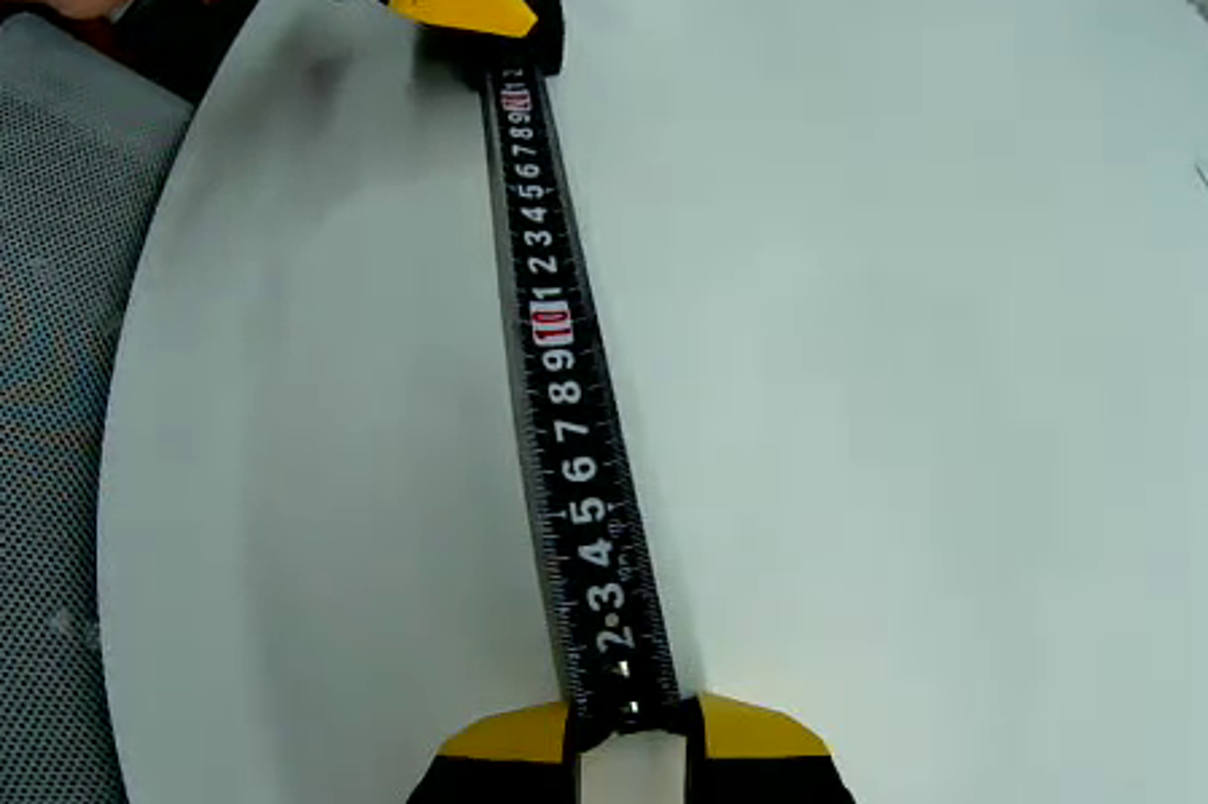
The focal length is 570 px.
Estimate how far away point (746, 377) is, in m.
0.147
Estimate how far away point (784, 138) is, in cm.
17.2
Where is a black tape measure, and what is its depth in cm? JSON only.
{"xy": [595, 568], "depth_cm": 11.4}
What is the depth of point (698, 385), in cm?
14.7
